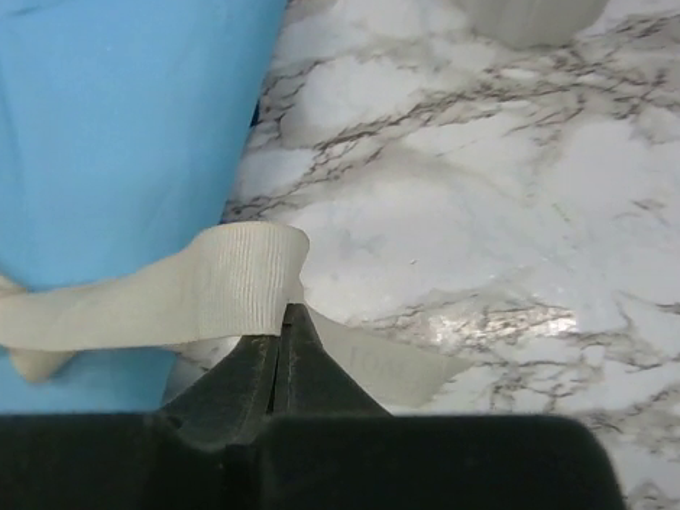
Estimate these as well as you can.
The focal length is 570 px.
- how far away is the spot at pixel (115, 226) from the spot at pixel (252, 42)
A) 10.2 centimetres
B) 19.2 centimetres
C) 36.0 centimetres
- A)
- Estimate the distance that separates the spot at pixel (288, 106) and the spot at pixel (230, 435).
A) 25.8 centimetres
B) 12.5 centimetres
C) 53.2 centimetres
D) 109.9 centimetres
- A)
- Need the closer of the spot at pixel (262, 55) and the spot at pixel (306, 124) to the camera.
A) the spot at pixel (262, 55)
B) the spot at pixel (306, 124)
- A)
